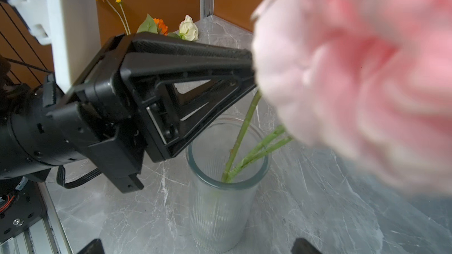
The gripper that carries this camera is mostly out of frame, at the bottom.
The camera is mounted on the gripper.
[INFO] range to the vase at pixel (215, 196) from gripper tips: 5.5 centimetres.
